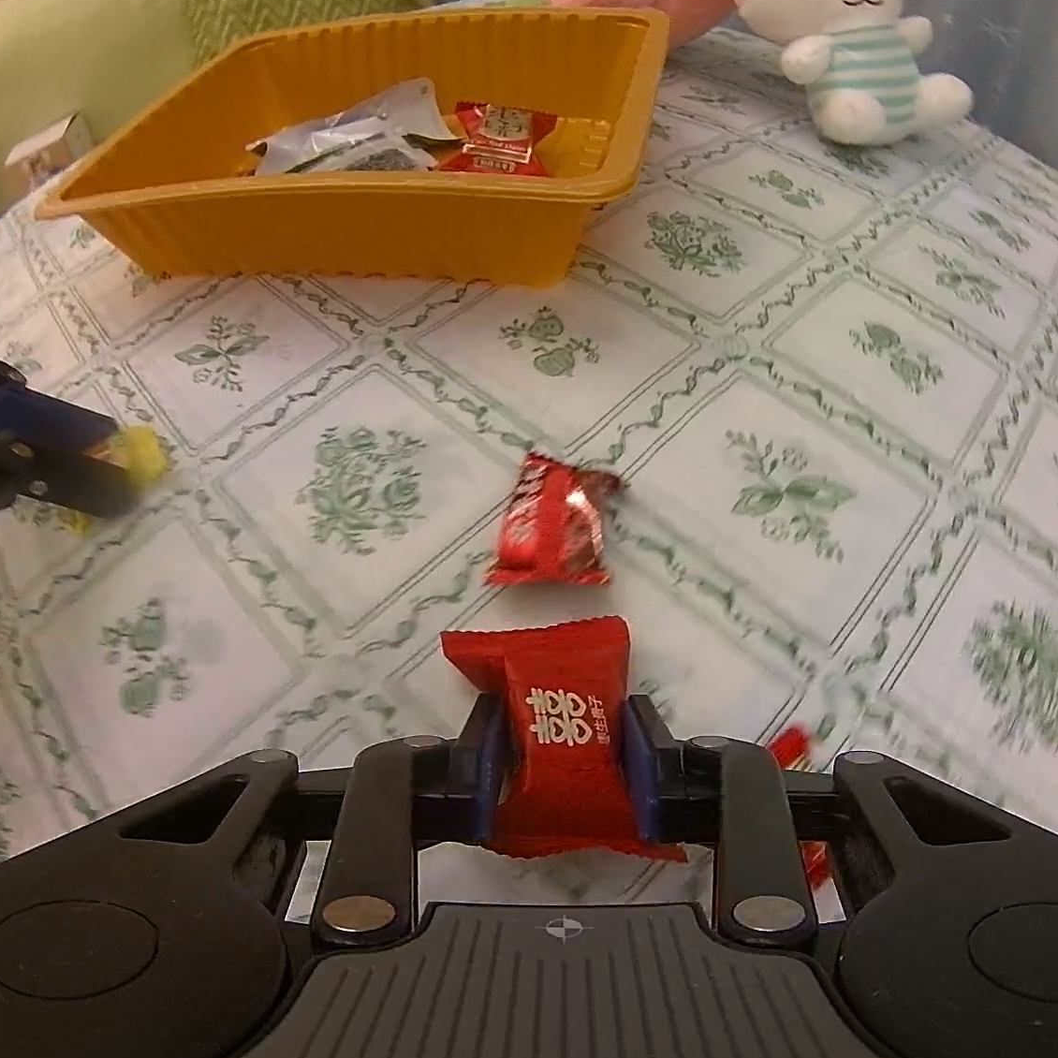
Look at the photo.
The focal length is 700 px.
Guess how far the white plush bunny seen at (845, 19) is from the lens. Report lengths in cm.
29.7 cm
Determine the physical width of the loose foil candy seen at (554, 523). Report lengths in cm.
2.8 cm
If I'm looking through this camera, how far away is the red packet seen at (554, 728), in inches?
4.9 in
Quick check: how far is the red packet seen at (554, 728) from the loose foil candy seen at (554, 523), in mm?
72 mm
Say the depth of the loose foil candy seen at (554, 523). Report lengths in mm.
186 mm
